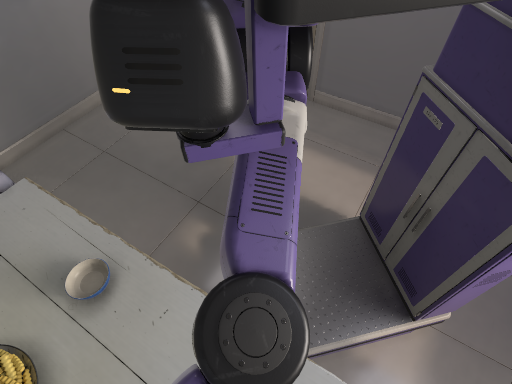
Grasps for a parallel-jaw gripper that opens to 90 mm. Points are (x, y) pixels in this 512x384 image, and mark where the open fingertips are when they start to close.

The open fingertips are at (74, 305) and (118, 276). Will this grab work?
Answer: Yes

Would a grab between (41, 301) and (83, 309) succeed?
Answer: No

